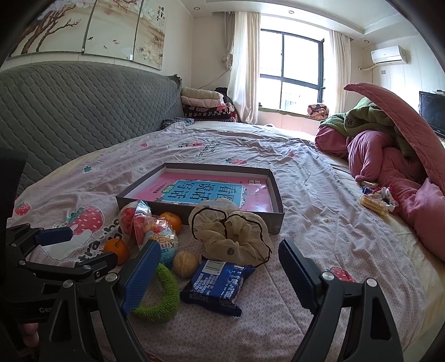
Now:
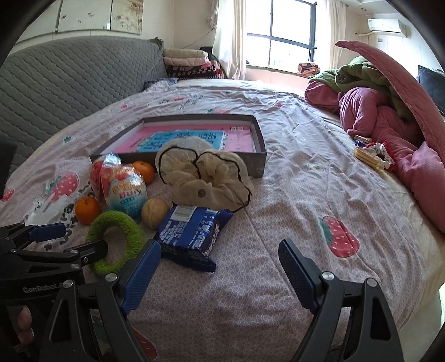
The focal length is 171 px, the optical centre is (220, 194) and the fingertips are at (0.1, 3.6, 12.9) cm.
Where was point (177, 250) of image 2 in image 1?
[210, 299]
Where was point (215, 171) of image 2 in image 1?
[240, 231]
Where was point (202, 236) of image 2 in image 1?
[232, 288]
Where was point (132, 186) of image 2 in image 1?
[166, 239]
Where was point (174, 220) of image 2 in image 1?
[205, 273]
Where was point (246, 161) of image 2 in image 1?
[267, 221]
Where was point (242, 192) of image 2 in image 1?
[263, 250]
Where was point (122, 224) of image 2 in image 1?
[160, 273]
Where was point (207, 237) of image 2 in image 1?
[235, 289]
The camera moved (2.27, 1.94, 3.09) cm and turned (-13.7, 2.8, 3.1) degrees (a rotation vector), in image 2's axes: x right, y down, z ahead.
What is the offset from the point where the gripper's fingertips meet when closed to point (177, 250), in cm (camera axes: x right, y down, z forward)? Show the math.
Match in image 1: (210, 299)
Lens distortion: large, but it mostly cancels out here
Without the rotation = (210, 299) rotated by (13.7, -2.8, -3.1) degrees = (207, 250)
Shift in x = 207 - 177 = 30 px
Pixels from centre = 207 - 220 = -13 px
Depth = (focal length · move right - pixels from centre · move ahead) / shift = (171 · 2.27 - (-13) · 3.09) / 30 = (388.17 - (-40.17)) / 30 = 428.34 / 30 = 14.3 cm
Right of the camera ≈ -3.8 cm
Down from the camera ≈ 4.9 cm
From the fingertips = (right, down, depth) - fingertips = (-3.8, 4.9, 14.3) - (0.1, 3.6, 12.9) = (-3.9, 1.3, 1.4) cm
Is that point where the fingertips would close? maybe
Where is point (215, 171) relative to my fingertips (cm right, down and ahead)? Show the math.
Match in image 1: (240, 231)
Lens distortion: small
Without the rotation = (240, 231) rotated by (13.7, -2.8, -3.1) degrees = (232, 189)
Shift in y = 189 - 171 = 18 px
Pixels from centre = 189 - 194 = -5 px
Depth = (focal length · move down - pixels from centre · move ahead) / shift = (171 · 1.94 - (-5) · 3.09) / 18 = (331.74 - (-15.45)) / 18 = 347.19 / 18 = 19.3 cm
Right of the camera = (x - centre x) · depth / focal length = (215 - 220) · 19.3 / 171 = -0.6 cm
Down from the camera = (y - centre y) · depth / focal length = (171 - 194) · 19.3 / 171 = -2.6 cm
From the fingertips = (right, down, depth) - fingertips = (-0.6, -2.6, 19.3) - (0.1, 3.6, 12.9) = (-0.7, -6.2, 6.4) cm
Is that point where the fingertips would close? no
